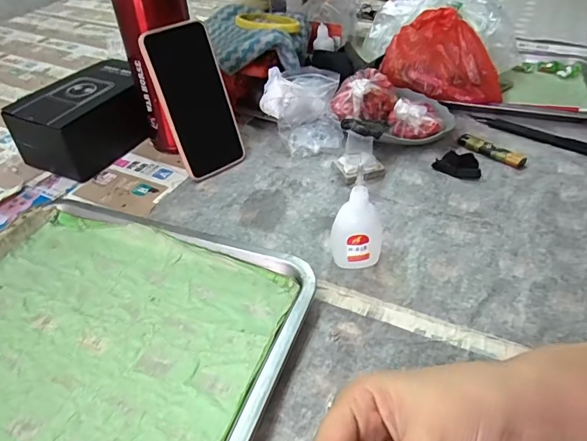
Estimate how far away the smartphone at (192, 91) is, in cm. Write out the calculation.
Edge pixels: (166, 26), (221, 172)
True size across the line of sight: about 17.6 cm
Size in the image = sqrt((221 - 166)^2 + (172 - 26)^2) = 156 px
Focal length: about 440 px
Distance from the camera = focal length * true size / size in the image = 440 * 17.6 / 156 = 49.6 cm
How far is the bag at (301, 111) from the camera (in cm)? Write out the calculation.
Edge pixels: (302, 67), (302, 156)
True size across the line of sight: about 11.5 cm
Size in the image = 156 - 67 = 89 px
Distance from the camera = focal length * true size / size in the image = 440 * 11.5 / 89 = 56.9 cm
